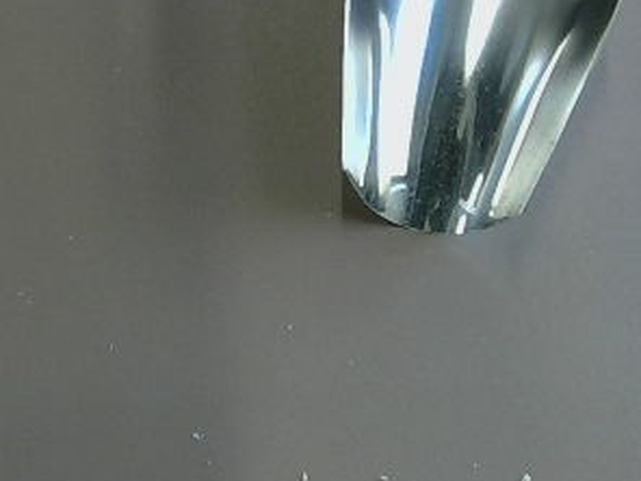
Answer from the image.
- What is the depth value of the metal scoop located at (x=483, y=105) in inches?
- 14.3 in
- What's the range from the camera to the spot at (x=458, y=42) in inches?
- 14.3 in
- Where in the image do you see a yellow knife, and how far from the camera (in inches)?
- I don't see the yellow knife anywhere in the frame.
